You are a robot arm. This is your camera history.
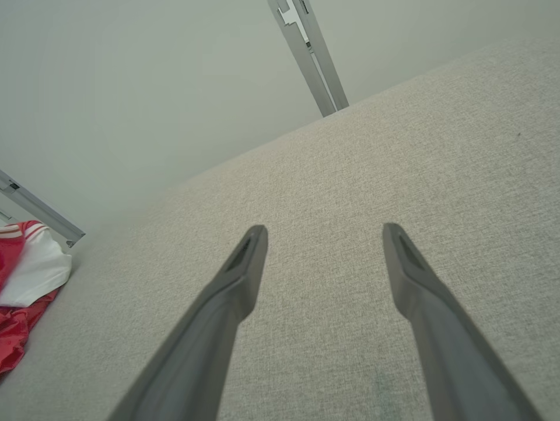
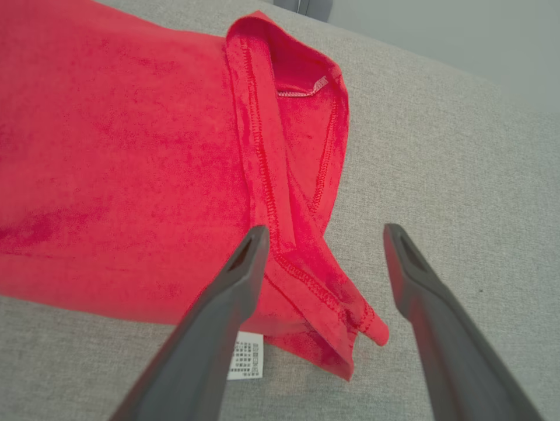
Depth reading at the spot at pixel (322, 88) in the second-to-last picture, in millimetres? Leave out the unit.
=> 700
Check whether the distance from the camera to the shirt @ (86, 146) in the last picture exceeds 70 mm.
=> Yes
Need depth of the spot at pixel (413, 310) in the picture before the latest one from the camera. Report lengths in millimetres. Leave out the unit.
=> 75
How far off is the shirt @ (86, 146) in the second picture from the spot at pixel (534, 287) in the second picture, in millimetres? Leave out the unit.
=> 336
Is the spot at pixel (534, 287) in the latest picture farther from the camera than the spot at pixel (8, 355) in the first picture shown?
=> No
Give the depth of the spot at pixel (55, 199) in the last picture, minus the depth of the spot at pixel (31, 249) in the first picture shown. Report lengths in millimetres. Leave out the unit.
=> -317
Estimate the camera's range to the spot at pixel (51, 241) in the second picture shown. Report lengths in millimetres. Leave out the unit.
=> 152
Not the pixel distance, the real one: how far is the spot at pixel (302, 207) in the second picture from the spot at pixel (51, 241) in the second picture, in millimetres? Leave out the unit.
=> 133
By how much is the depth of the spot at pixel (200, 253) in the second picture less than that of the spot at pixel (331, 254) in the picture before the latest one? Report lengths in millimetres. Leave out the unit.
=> 64
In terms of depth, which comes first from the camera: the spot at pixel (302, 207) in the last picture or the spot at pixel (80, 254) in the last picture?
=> spot at pixel (80, 254) in the last picture
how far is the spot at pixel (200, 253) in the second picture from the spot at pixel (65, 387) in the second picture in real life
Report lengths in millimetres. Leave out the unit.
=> 95
